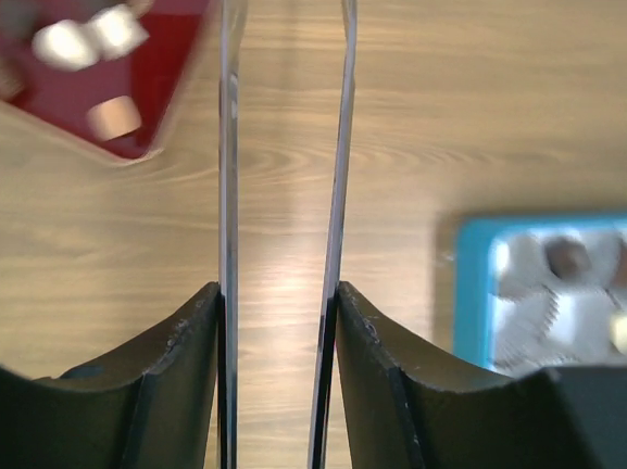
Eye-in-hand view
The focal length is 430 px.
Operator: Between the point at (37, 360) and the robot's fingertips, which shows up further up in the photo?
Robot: The robot's fingertips
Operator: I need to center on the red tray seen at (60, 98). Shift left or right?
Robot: Left
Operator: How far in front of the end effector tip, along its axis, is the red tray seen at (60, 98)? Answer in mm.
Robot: Around 219 mm
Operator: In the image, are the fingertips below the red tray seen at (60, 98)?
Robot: Yes
